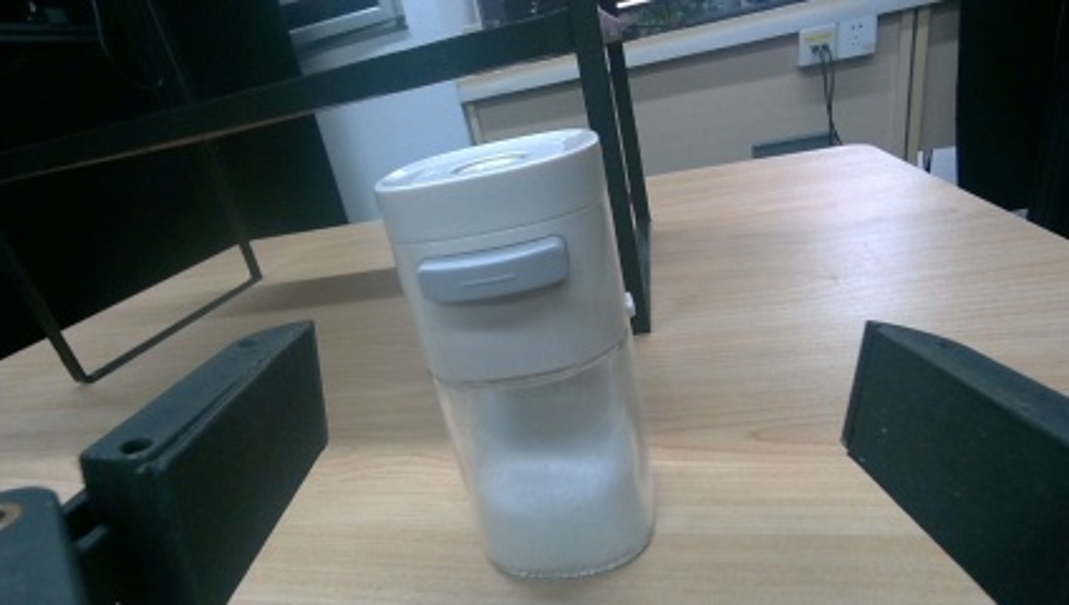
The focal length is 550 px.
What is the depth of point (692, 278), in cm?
37.0
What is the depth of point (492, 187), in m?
0.129
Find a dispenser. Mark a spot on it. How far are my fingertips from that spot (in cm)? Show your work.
Where the fingertips would meet: at (577, 334), depth ≈ 11.2 cm
Dispenser: at (525, 361), depth ≈ 14.2 cm
Ahead = object depth − fingertip depth = 14.2 − 11.2 = 3.0 cm
Right of the fingertips ≈ -1.1 cm
Down from the fingertips ≈ 0.9 cm
Total distance = √(ahead² + right² + down²) = √(3.0² + (-1.1)² + 0.9²) = 3.3 cm
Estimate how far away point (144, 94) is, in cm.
149.2
